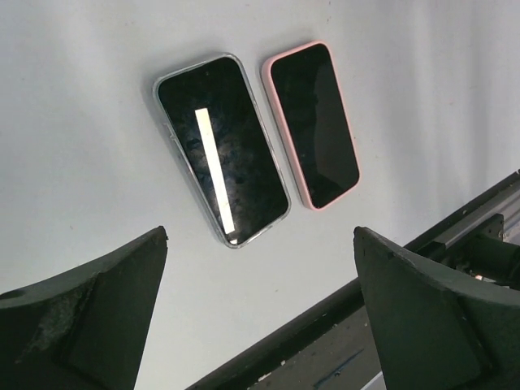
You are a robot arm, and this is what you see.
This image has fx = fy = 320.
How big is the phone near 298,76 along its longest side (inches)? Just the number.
5.9
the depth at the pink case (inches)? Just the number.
10.4
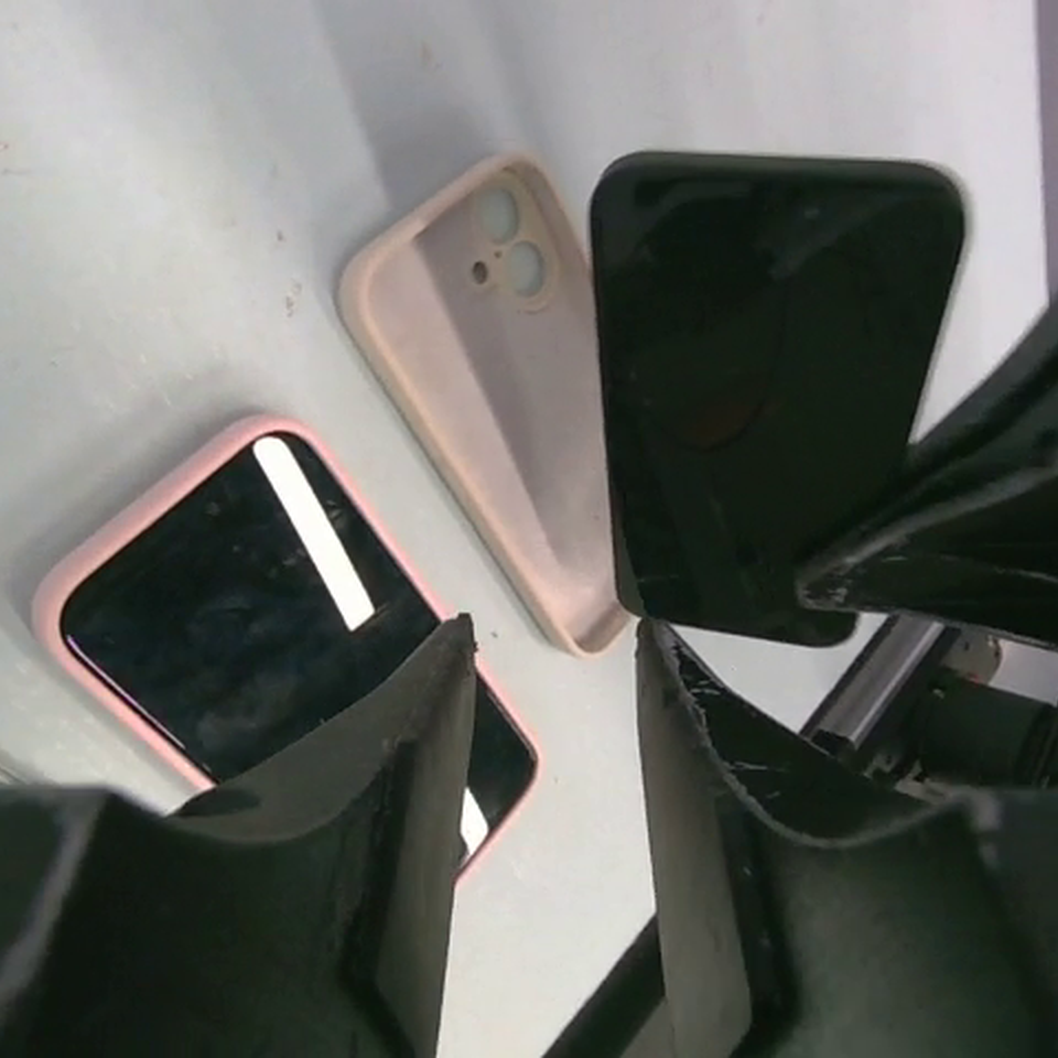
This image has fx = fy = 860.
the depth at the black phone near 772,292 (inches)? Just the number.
6.6
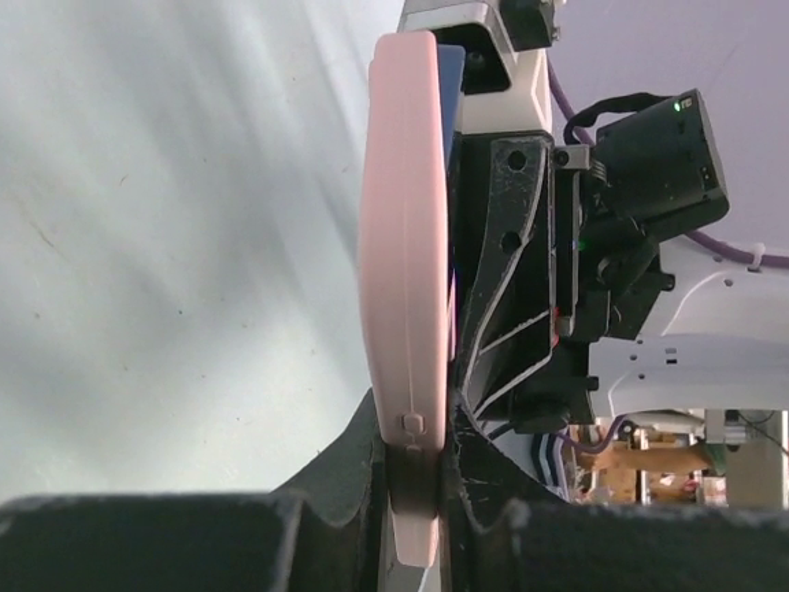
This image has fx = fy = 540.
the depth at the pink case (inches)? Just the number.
3.0
